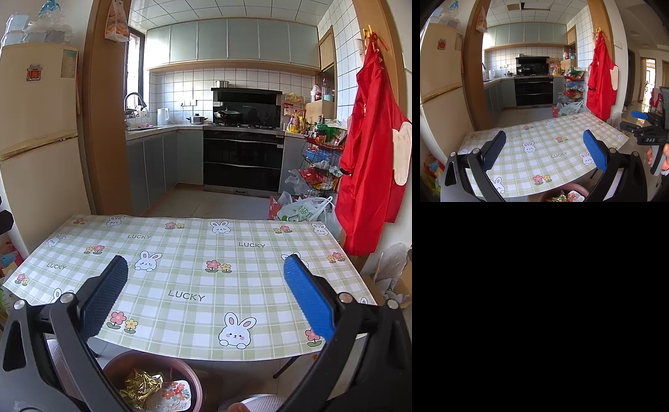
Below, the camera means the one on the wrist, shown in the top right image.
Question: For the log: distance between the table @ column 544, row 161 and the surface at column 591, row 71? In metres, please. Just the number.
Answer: 1.070

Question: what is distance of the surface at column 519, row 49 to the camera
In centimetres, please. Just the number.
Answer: 233.6

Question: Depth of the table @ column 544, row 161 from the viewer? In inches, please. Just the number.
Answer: 16.9

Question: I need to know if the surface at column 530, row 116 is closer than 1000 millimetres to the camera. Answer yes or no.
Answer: No.

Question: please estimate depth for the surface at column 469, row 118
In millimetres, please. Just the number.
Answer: 696

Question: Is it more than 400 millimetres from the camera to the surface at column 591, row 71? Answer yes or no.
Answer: Yes.

